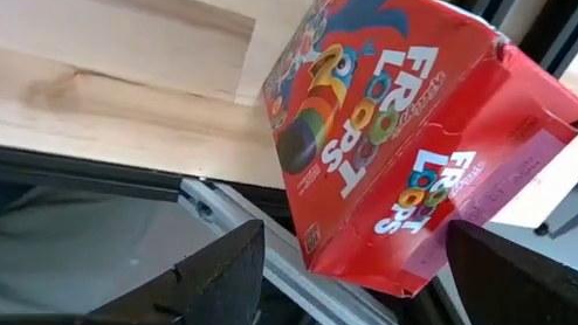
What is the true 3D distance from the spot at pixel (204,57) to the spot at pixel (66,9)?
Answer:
2.2 inches
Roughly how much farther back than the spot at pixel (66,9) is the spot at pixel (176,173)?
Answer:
2.1 inches
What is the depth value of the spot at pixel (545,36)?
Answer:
7.1 inches
